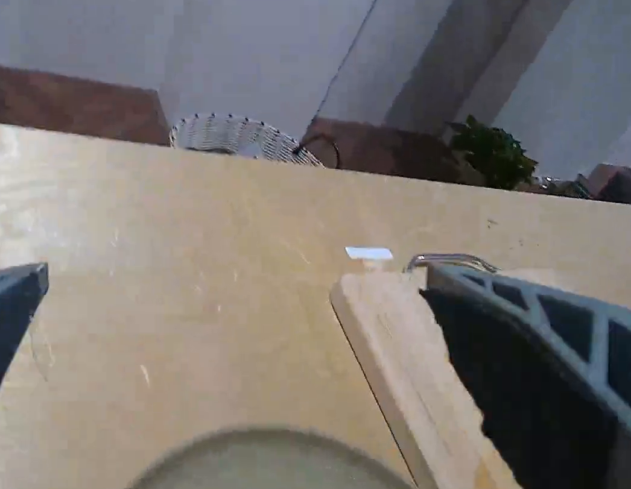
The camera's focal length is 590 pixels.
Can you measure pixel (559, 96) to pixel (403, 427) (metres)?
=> about 2.354m
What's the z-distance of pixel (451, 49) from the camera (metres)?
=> about 2.248m
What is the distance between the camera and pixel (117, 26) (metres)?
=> about 1.665m
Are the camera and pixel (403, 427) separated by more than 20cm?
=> yes
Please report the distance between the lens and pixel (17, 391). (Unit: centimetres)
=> about 28.4cm
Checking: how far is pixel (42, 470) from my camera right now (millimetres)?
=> about 267mm
